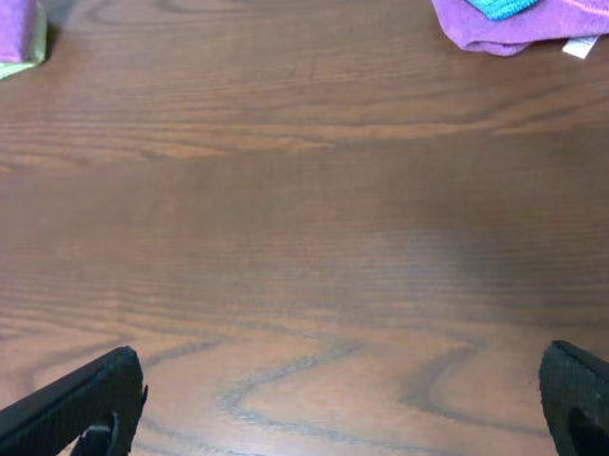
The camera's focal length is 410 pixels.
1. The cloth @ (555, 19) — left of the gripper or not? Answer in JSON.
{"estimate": false}
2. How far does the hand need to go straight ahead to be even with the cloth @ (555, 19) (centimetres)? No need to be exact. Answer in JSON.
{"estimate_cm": 31}
